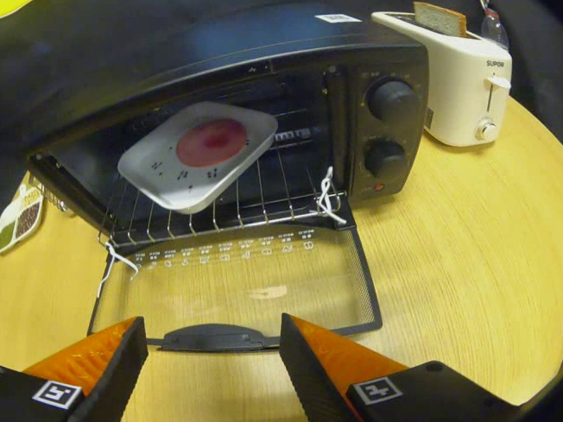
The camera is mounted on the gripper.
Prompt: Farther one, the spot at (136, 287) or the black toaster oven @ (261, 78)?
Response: spot at (136, 287)

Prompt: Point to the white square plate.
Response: (196, 169)

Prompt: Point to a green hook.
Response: no green hook visible

